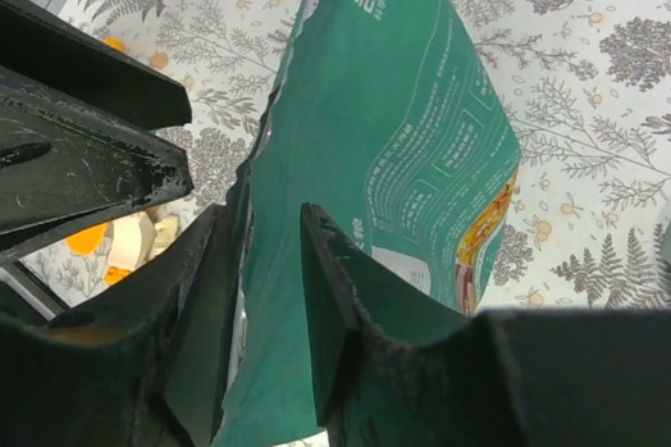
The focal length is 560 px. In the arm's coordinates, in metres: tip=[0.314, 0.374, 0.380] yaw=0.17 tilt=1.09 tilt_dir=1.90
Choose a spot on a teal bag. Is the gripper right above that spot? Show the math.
Teal bag: pixel (361, 68)
Where the gripper would land: (263, 213)
Gap right in the picture ≈ 0.022 m
Gap up in the picture ≈ 0.054 m
Picture right, in the arm's axes = (cos(yaw), sin(yaw)) = (cos(0.17), sin(0.17)) = (0.986, 0.169)
Picture up, in the arm's axes = (-sin(yaw), cos(yaw)) = (-0.169, 0.986)
Move = gap right * picture right + gap up * picture up = 0.022 * (0.986, 0.169) + 0.054 * (-0.169, 0.986) = (0.013, 0.057) m
Goal = tip + move = (0.314, 0.374) + (0.013, 0.057) = (0.327, 0.431) m
Distance to move = sqrt(0.013^2 + 0.057^2) = 0.058 m
Lined up (within 0.02 m)? 0.058 >= 0.02, so no
